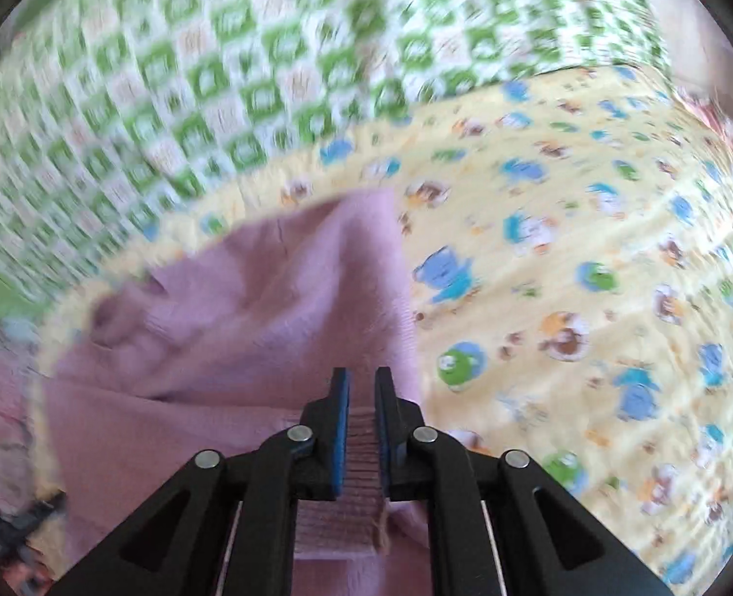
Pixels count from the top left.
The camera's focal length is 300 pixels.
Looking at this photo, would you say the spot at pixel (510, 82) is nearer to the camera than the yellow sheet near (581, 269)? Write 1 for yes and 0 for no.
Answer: 0
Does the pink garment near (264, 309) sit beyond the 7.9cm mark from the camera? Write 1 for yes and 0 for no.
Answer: 1
